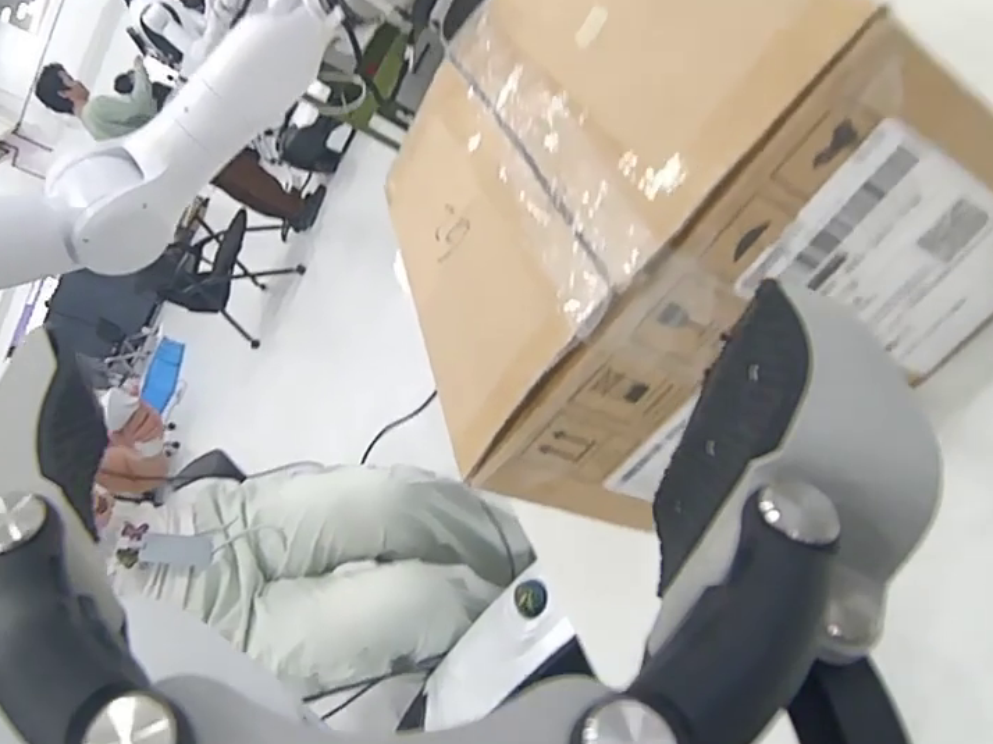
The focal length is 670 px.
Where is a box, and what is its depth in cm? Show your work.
Pixel: (655, 127)
Edges: (456, 454), (883, 8)
Apparent size = √((883 - 456)² + (454 - 8)²) = 617 px
Physical size ≈ 23.6 cm
Depth = focal length × physical size / apparent size = 670 × 23.6 / 617 = 25.6 cm
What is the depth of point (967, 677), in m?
0.243
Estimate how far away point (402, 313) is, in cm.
226.9
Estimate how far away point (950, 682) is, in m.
0.248
